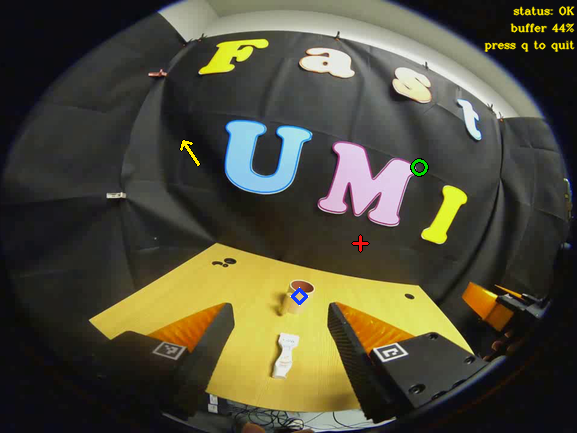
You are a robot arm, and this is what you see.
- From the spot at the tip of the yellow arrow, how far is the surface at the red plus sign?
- Around 894 mm.
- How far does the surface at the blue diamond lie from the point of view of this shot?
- Around 491 mm.
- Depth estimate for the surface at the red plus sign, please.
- Around 749 mm.
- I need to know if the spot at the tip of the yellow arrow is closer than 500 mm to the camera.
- No.
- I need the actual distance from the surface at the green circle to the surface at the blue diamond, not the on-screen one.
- Around 692 mm.
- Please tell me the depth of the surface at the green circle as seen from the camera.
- Around 614 mm.
